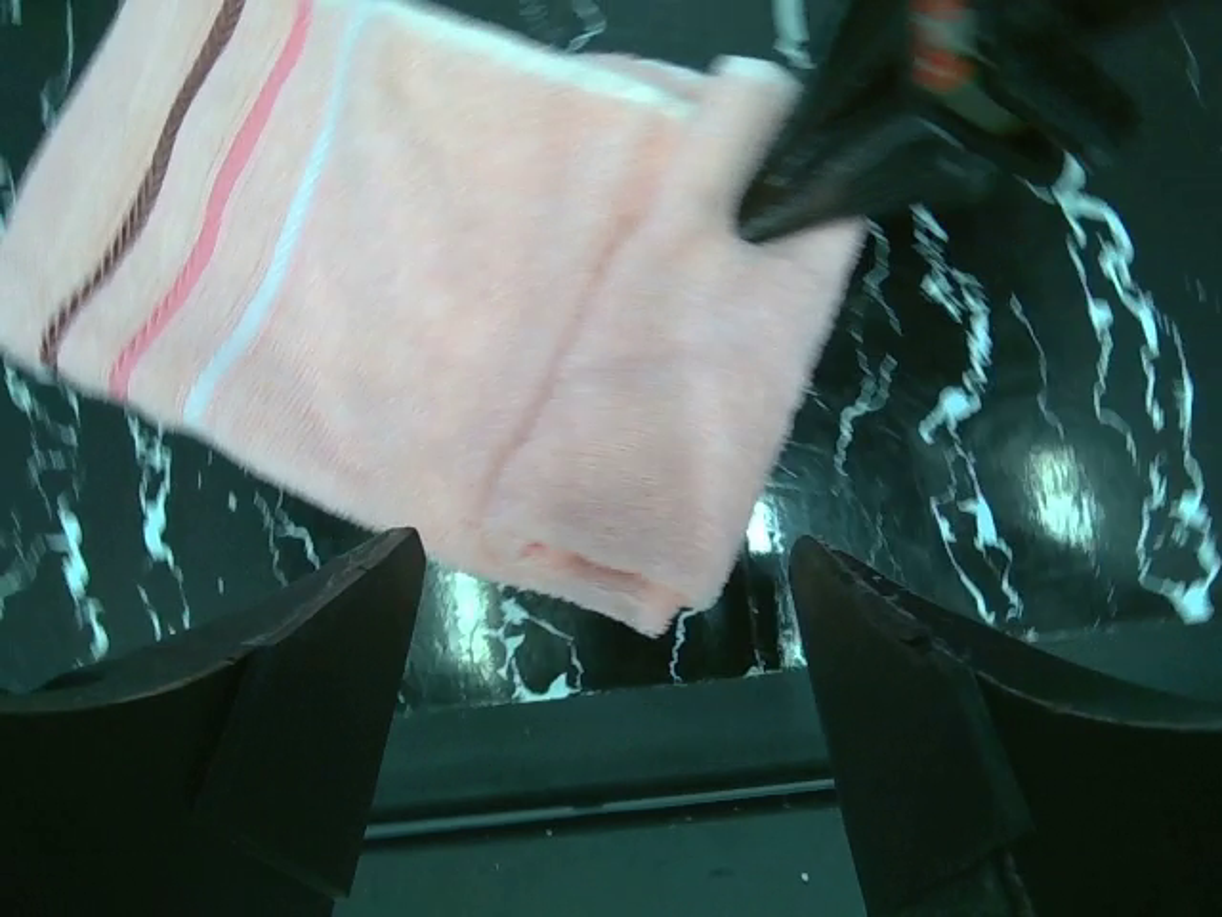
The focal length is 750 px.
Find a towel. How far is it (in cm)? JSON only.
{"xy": [405, 253], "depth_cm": 24.8}
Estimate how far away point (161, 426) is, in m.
0.27
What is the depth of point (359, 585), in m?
0.12
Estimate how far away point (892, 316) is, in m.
0.25
